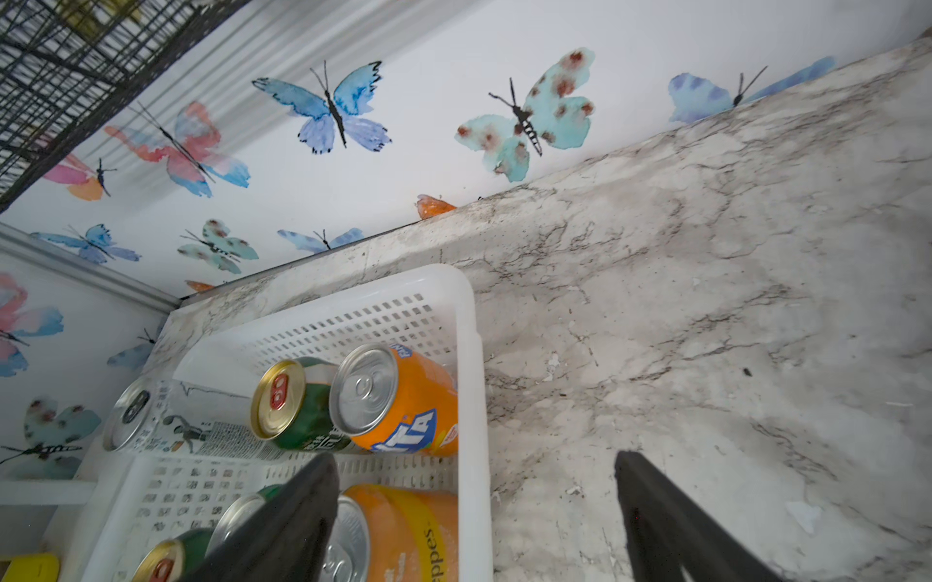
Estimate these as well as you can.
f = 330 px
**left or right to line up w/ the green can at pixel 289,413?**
left

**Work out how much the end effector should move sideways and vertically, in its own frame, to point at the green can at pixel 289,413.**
12.5 cm left / 8.4 cm down

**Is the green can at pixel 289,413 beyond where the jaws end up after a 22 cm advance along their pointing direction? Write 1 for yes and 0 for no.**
0

